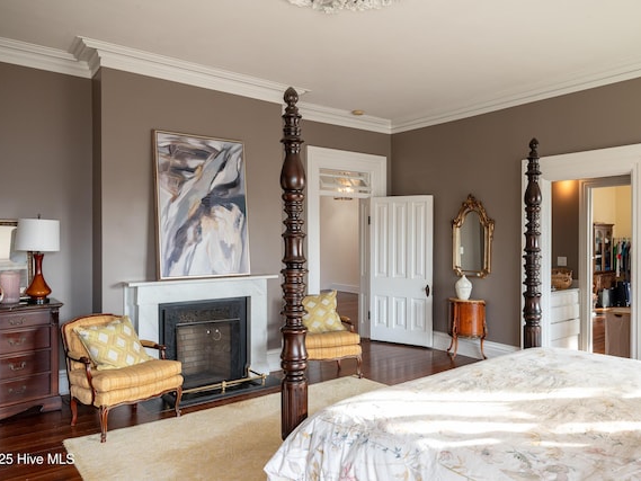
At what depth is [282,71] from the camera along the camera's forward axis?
15.5 feet

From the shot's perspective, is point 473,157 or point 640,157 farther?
point 473,157

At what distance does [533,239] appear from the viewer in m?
3.72

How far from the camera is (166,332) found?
440 centimetres

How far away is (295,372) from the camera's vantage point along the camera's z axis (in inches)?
97.7

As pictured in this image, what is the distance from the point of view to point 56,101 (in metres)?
4.39

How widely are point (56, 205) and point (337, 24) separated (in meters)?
2.90

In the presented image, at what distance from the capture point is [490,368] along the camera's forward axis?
2.68 metres

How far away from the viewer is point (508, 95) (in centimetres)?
527

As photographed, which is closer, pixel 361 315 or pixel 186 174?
pixel 186 174

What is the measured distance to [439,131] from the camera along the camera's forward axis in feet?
20.2

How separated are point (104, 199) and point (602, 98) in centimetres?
469

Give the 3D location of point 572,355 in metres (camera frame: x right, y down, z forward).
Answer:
(1.59, 0.72, 3.01)

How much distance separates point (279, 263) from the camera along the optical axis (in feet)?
17.4

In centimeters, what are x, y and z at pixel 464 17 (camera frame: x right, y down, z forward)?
(105, -162, 351)

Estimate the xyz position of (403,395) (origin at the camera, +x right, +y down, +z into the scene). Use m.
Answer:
(0.38, 0.71, 2.20)

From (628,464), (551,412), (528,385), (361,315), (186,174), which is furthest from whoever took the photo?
(361,315)

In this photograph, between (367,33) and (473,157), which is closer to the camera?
(367,33)

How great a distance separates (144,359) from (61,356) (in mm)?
1051

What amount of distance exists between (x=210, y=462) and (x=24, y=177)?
2948mm

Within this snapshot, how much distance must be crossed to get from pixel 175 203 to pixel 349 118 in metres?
2.78

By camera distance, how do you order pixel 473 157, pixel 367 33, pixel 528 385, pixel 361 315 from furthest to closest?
pixel 361 315
pixel 473 157
pixel 367 33
pixel 528 385

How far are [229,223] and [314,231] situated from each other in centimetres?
156
